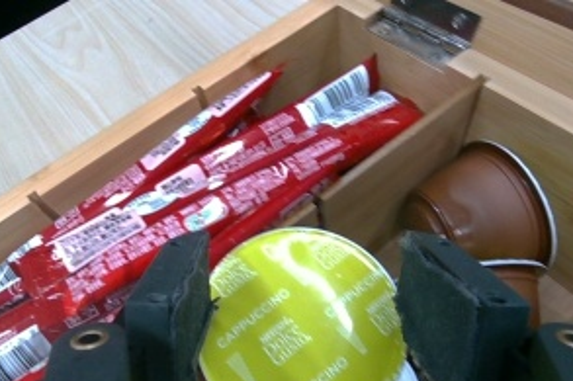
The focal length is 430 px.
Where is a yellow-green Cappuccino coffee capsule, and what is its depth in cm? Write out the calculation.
Position in the image: (304, 348)
Endpoints: (211, 320), (402, 347)
Span in the image = √((402 − 211)² + (347 − 320)²) = 193 px
Real span ≈ 4.0 cm
Distance = focal length × real span / span in the image = 430 × 4.0 / 193 = 8.9 cm
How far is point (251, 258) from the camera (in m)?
0.093
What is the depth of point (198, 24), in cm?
30.9
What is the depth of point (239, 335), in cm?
8.7
